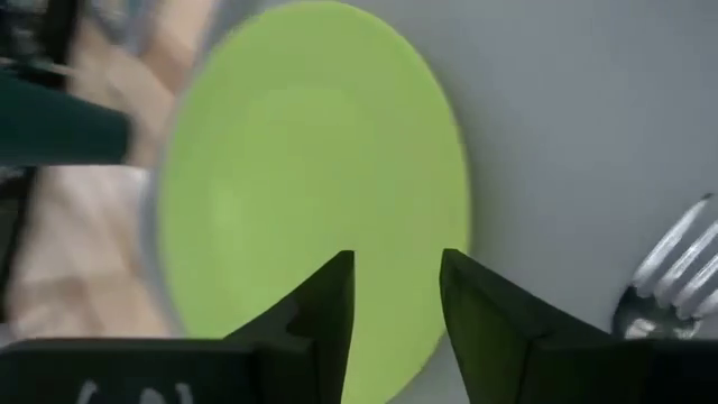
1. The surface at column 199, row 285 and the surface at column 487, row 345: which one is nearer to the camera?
Comparing the surface at column 199, row 285 with the surface at column 487, row 345, the nearer to the camera is the surface at column 487, row 345.
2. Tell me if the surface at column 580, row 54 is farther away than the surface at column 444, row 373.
Nope
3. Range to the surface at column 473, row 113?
In this image, the depth of the surface at column 473, row 113 is roughly 17.8 centimetres.
